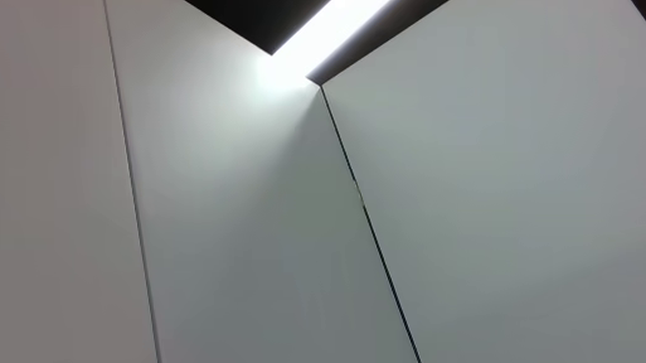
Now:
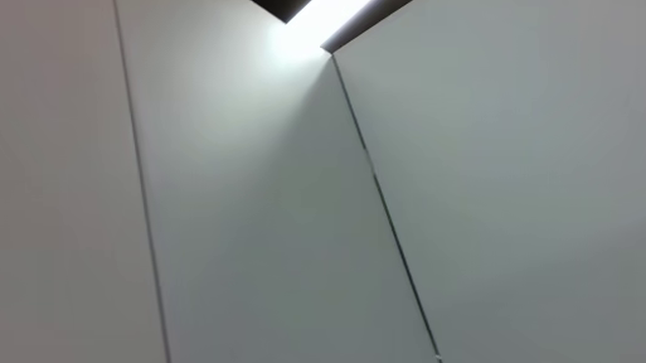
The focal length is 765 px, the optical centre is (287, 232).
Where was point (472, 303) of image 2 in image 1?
[459, 327]
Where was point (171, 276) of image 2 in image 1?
[167, 303]
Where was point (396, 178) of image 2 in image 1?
[382, 205]
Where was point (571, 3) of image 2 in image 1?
[548, 36]
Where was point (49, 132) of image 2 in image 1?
[50, 166]
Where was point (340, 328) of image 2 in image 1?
[330, 352]
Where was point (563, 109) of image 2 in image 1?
[543, 138]
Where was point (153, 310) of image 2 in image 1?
[149, 336]
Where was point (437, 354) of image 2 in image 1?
out of view
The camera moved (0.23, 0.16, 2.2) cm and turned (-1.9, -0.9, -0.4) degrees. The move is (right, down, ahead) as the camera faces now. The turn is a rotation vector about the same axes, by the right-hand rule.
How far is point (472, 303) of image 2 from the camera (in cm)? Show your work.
In image 1: (459, 327)
Lens distortion: small
Corrected for the turn = (459, 327) rotated by (1.9, 0.9, 0.4) degrees = (470, 303)
Shift in x = 470 - 472 = -2 px, too small to triangulate
Depth by eye ~ 91.3 cm
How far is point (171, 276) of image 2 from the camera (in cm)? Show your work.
In image 1: (167, 303)
Lens distortion: small
Corrected for the turn = (167, 303) rotated by (1.9, 0.9, 0.4) degrees = (179, 277)
Shift in x = 179 - 171 = 8 px, too small to triangulate
Depth by eye ~ 55.4 cm
